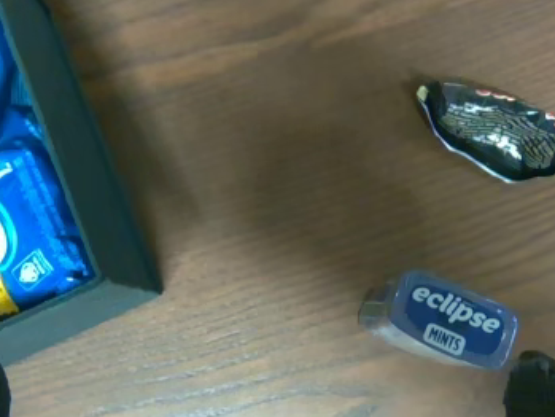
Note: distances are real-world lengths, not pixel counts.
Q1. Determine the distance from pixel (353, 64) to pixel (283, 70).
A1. About 3.8 cm

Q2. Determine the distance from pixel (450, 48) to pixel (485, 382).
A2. About 16.9 cm

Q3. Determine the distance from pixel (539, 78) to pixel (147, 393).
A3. About 25.3 cm

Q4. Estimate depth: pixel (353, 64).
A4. About 27.8 cm

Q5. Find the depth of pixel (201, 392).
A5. About 24.0 cm

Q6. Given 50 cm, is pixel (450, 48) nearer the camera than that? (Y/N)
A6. Y

